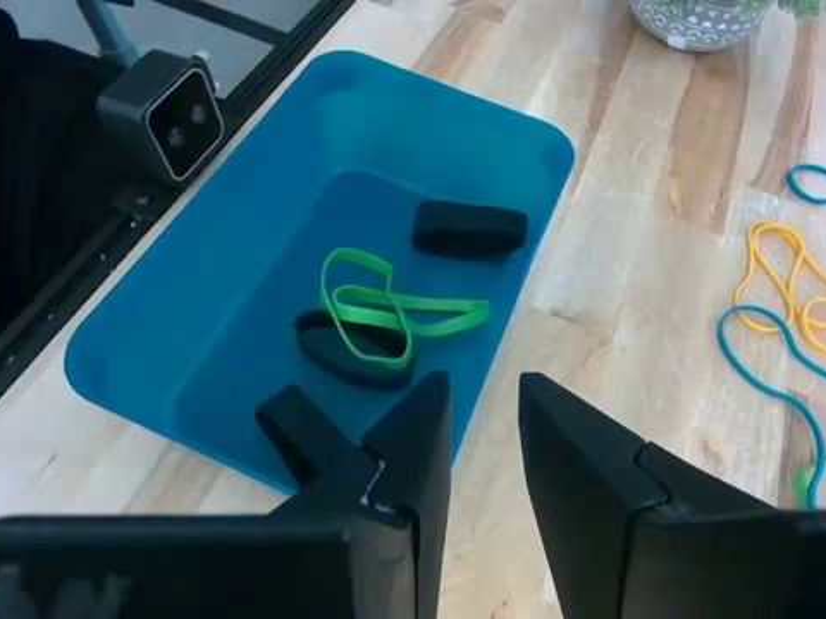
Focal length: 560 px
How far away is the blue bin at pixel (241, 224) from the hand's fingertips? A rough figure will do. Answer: 17 cm
